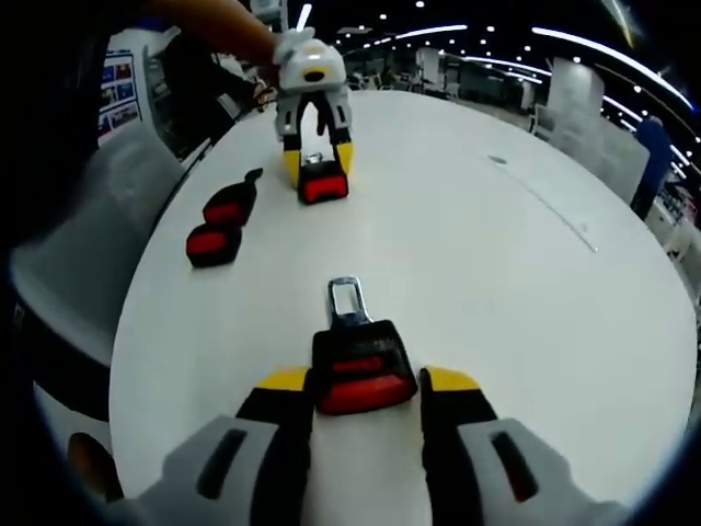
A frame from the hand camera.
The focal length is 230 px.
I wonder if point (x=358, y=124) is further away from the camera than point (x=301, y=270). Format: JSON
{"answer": true}

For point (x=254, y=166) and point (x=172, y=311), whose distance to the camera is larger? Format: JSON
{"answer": "point (x=254, y=166)"}

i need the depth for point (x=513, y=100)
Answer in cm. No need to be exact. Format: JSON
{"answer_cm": 342}

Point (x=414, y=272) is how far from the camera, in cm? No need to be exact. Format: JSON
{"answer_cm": 18}

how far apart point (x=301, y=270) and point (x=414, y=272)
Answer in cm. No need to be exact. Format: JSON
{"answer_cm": 9}

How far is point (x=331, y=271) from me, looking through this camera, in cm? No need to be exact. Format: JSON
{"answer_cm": 18}

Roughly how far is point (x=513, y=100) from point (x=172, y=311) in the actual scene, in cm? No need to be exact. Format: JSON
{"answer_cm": 644}

